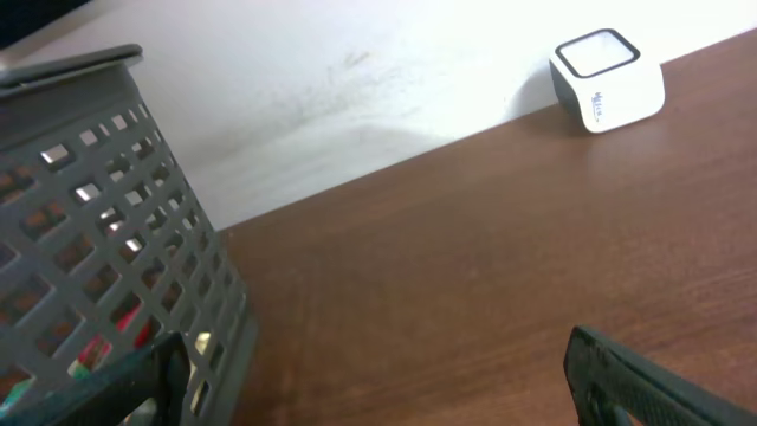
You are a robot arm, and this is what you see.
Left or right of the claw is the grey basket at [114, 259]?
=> left
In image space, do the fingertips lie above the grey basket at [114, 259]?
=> no
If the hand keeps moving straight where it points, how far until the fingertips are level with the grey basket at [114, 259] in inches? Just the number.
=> 4.8
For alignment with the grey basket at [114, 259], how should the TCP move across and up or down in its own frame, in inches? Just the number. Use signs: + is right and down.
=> -6.2, 2.1
